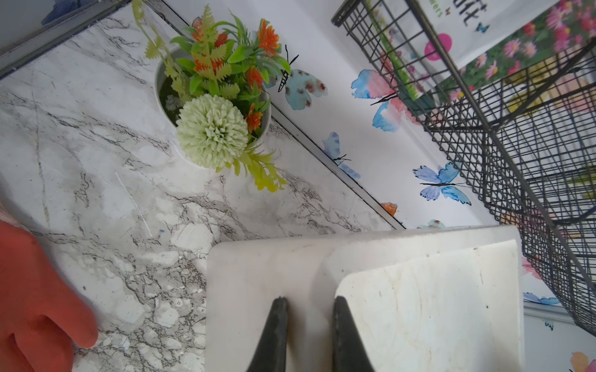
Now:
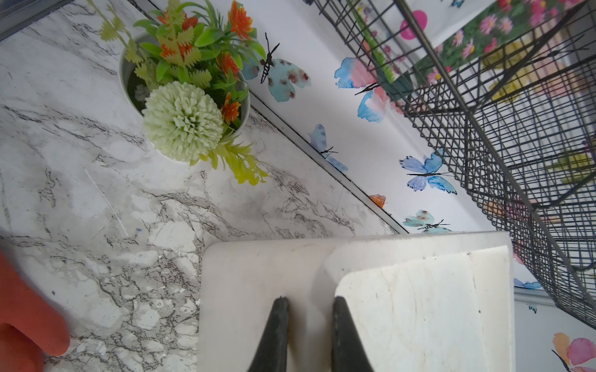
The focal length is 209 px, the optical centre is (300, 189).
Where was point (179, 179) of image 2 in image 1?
[200, 183]
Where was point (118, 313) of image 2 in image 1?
[141, 310]
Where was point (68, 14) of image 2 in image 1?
[105, 28]
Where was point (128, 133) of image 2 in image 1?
[154, 139]
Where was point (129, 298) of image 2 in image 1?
[151, 296]
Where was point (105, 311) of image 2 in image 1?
[129, 307]
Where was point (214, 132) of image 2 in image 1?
[241, 141]
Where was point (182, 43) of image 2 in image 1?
[214, 59]
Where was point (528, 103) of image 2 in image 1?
[549, 119]
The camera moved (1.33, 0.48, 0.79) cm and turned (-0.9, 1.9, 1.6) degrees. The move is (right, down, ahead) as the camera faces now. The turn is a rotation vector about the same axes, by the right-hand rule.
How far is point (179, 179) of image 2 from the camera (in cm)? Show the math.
Same point in image 1: (200, 183)
Lens distortion: small
Corrected for the turn = (200, 183) rotated by (0.9, -1.9, -1.6) degrees = (191, 183)
Disparity in x = 191 − 179 = 12 px
Pixels from centre = 191 − 300 = -109 px
Depth = (focal length × move right − pixels from centre × move ahead) ÷ disparity = (209 × 1.33 − (-109) × 0.79) ÷ 12 = (277.97 − (-86.11)) ÷ 12 = 364.08 ÷ 12 = 30.3 cm
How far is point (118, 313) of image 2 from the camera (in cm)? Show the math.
Same point in image 1: (141, 310)
Lens distortion: small, but non-square pixels can throw off triangulation
Depth ≈ 24.7 cm
